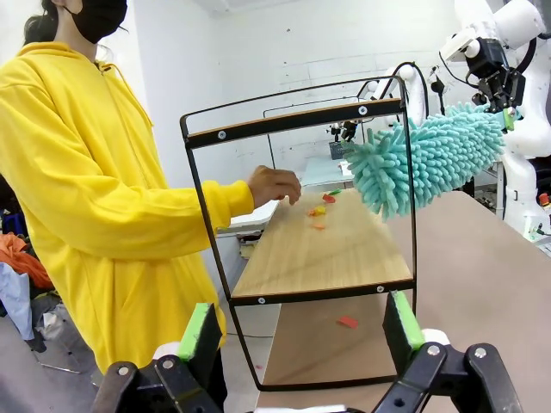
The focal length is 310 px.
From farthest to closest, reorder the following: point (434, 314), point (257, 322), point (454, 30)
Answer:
point (454, 30) > point (257, 322) > point (434, 314)

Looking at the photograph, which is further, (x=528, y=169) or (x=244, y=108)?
(x=244, y=108)

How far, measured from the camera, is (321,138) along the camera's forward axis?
3.358m

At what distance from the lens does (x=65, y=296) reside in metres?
0.412

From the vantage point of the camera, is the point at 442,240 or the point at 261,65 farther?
the point at 261,65

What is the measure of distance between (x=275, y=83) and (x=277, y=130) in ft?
10.651

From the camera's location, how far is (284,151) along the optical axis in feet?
11.249

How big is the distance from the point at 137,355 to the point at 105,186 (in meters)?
0.295

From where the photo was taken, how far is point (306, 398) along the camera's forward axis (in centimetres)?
36.0

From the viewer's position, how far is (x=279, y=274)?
36.2cm

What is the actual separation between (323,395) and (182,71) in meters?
2.486

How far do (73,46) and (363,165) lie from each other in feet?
1.844

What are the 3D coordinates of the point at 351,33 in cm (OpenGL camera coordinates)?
(76.6, 206.8, -292.2)

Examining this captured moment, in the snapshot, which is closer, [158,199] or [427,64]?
[158,199]

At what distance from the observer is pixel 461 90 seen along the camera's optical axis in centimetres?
297.1

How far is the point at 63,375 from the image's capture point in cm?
138.2

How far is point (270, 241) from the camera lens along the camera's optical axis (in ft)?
1.519

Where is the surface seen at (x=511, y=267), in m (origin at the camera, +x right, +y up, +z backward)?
(0.472, -0.091, -0.513)

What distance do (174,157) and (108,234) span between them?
1.833 metres

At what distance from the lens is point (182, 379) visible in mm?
84

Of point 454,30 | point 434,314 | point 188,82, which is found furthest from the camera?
point 454,30

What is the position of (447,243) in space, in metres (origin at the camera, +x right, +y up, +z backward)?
(0.394, -0.051, -0.668)
